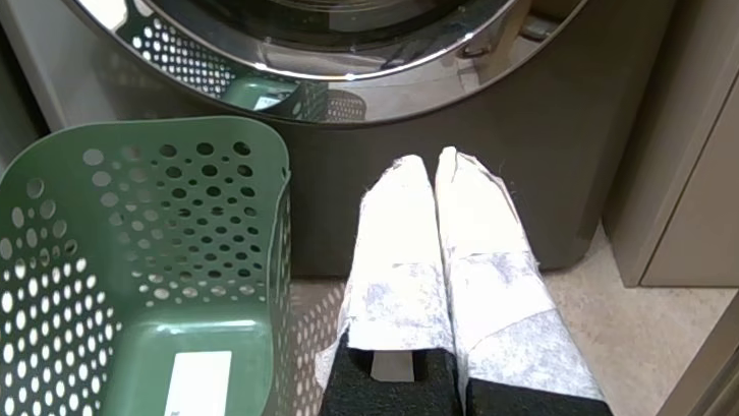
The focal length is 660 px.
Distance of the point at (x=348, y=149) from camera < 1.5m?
Yes.

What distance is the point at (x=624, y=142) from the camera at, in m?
0.758

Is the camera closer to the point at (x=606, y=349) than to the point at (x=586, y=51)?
No.

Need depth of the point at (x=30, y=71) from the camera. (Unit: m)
0.702

